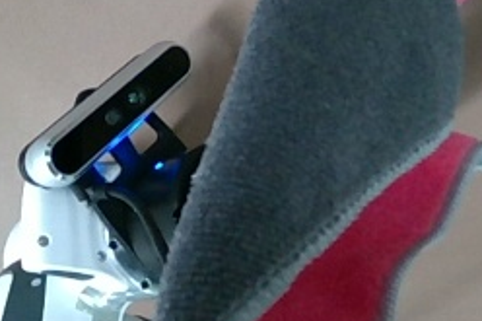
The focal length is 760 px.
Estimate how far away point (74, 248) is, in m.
0.393
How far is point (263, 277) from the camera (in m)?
0.144
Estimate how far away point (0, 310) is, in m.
0.398
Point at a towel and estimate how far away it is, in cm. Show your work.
Pixel: (348, 74)
Opposite edges: (216, 117), (396, 179)
Size in pixels = √((396 − 216)² + (179 − 117)²) = 190 px
Actual size ≈ 4.3 cm
Depth = focal length × actual size ÷ size in pixels = 760 × 4.3 ÷ 190 = 17.2 cm
